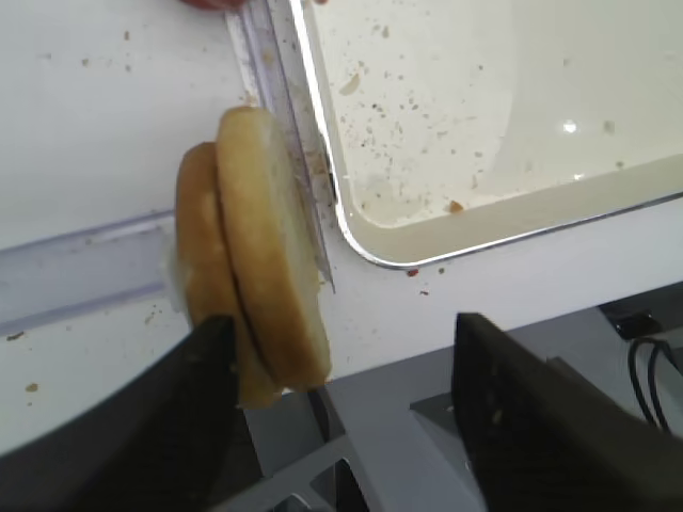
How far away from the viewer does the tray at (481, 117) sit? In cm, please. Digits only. 22.8
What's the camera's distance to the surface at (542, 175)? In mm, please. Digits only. 242
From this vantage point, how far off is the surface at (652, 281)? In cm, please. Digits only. 27.6
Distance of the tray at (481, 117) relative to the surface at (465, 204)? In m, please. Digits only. 0.039
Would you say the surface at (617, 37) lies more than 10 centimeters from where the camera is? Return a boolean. True
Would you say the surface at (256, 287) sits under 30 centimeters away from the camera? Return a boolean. True
